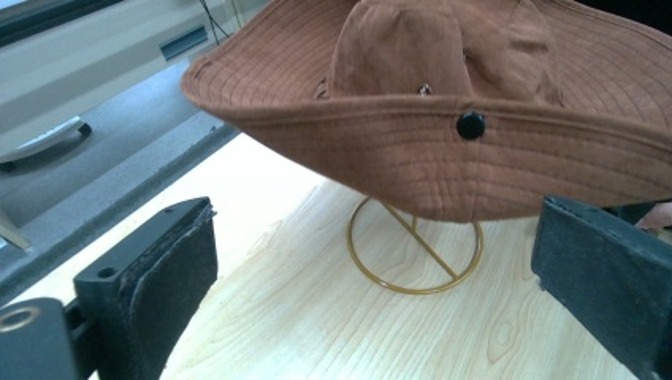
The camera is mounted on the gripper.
the black snap button at pixel (471, 124) width:
1.2 cm
